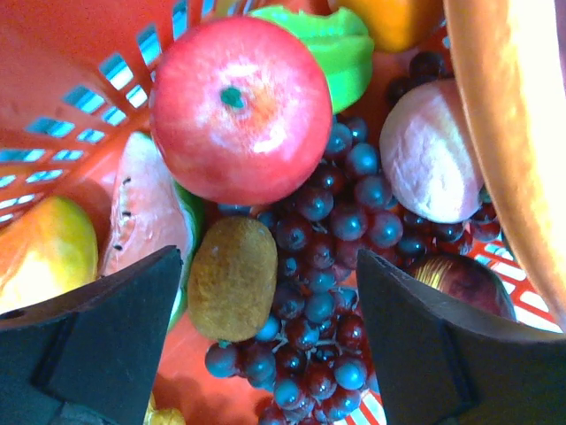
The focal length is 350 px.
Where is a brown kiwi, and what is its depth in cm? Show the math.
Location: (233, 279)
Endpoints: (224, 340), (240, 217)
Apparent size = √((240 − 224)² + (340 − 217)²) = 124 px
True size ≈ 6.3 cm
Depth = focal length × true size / apparent size = 350 × 6.3 / 124 = 17.8 cm
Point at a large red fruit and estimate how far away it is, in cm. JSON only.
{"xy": [240, 105], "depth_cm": 11.6}
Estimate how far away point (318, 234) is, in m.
0.196
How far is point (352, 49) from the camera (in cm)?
18.4
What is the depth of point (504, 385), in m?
0.055
